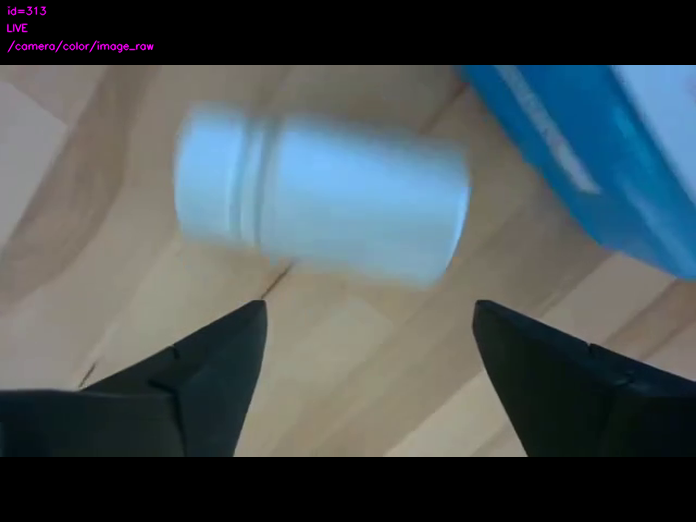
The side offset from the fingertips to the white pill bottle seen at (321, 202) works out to 1.6 centimetres left.
